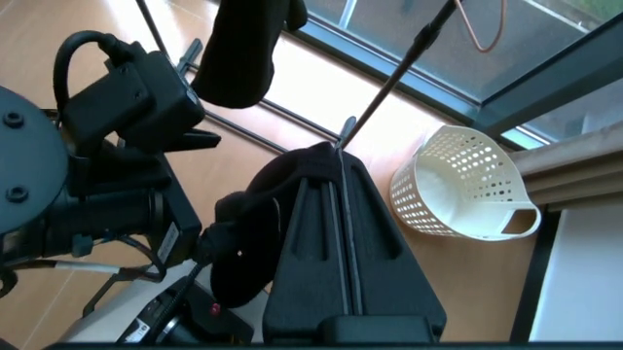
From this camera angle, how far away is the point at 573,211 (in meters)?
1.319

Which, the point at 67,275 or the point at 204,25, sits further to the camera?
the point at 204,25

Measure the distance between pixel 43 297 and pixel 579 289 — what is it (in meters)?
1.942

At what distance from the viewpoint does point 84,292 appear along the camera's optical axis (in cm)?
113.0

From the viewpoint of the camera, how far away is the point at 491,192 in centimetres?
122.7

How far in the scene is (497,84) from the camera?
1.337 meters

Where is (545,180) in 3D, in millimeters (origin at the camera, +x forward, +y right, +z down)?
(1198, 921, 15)

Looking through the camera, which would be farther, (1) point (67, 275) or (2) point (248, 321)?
(1) point (67, 275)

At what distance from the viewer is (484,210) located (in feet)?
4.040

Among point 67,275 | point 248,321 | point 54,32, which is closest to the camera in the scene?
point 248,321

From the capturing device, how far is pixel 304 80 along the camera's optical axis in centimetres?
145.8

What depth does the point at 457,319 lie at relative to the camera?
130.0 centimetres

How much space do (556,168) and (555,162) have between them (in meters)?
0.051

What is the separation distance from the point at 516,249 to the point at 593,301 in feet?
1.162

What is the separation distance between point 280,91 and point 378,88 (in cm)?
46.4

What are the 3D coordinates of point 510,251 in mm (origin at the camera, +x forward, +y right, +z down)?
(1416, 925, 341)

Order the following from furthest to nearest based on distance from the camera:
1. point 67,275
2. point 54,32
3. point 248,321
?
point 54,32 > point 67,275 > point 248,321

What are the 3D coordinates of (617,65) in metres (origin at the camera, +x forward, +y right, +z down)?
(0.851, 0.853, -0.305)

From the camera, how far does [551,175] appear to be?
1172 millimetres

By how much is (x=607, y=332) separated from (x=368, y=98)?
120.5 cm

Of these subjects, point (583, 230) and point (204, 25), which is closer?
point (583, 230)

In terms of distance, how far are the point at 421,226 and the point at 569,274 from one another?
61.8cm

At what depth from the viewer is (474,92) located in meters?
1.445
